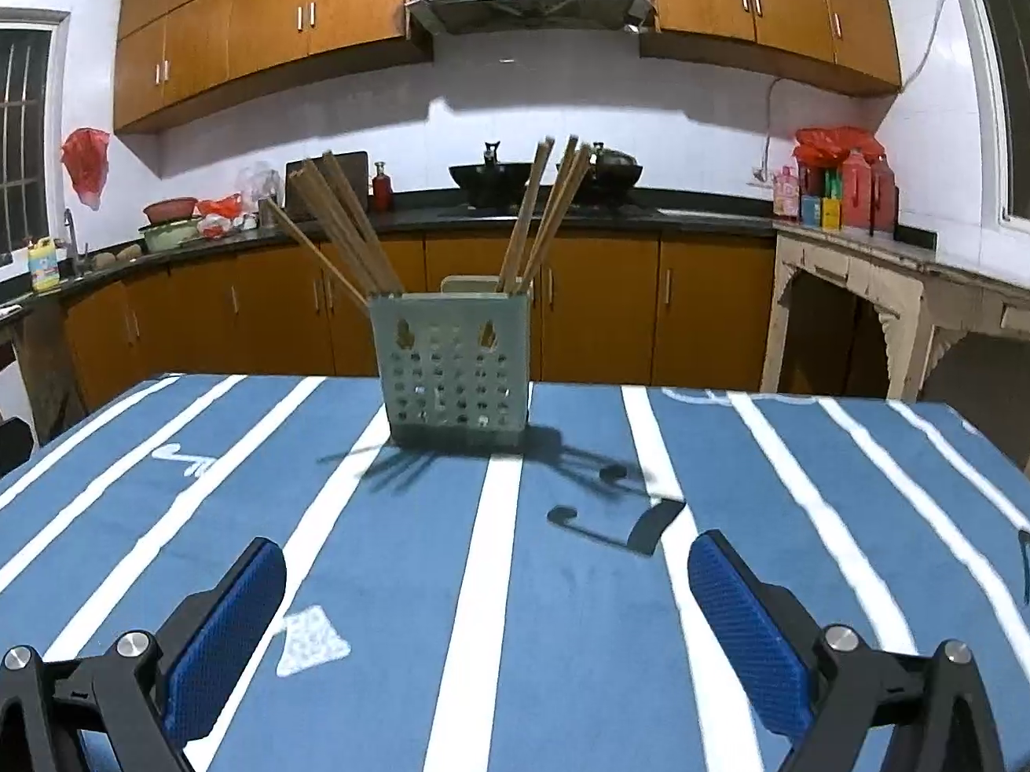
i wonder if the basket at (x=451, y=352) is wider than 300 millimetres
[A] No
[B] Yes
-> [A]
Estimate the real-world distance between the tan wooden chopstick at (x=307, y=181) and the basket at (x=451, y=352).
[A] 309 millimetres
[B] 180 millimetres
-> [B]
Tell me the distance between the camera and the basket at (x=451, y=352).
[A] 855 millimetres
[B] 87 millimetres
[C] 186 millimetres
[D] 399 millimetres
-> [D]
